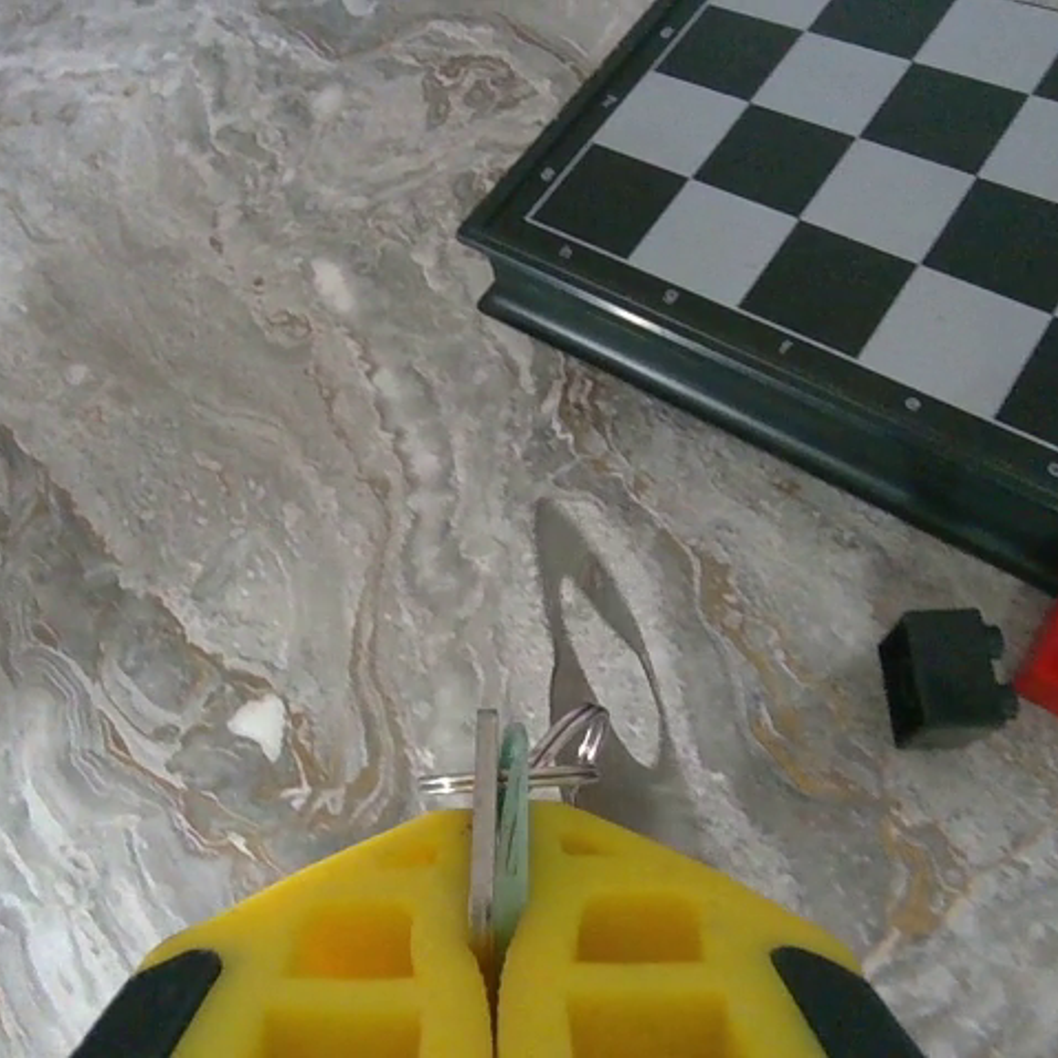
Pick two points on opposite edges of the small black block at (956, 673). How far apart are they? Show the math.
Real size ≈ 3.2 cm
Edges: (883, 687), (998, 666)
Apparent size = sqrt((998 - 883)^2 + (687 - 666)^2) = 117 px
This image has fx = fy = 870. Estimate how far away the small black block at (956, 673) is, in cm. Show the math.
Distance = focal length * real size / apparent size = 870 * 3.2 / 117 = 23.8 cm
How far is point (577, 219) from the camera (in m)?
0.292
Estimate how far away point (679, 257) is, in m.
0.278
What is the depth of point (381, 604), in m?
0.291
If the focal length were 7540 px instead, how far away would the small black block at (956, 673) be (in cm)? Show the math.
Distance = focal length * real size / apparent size = 7540 * 3.2 / 117 = 206.2 cm
